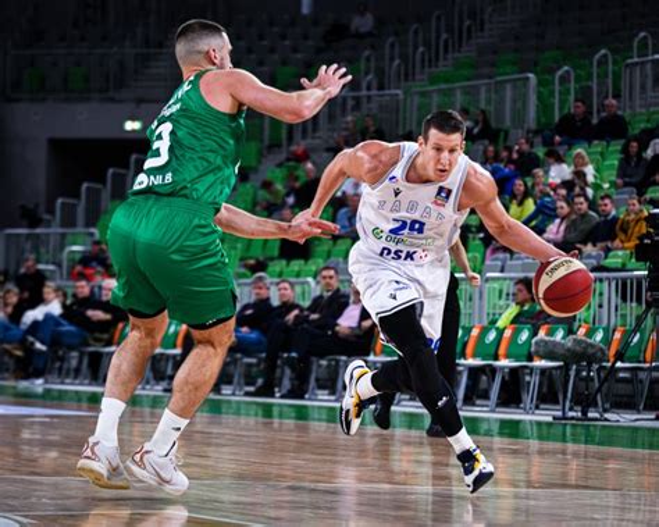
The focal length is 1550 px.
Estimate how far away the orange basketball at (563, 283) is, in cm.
776.2
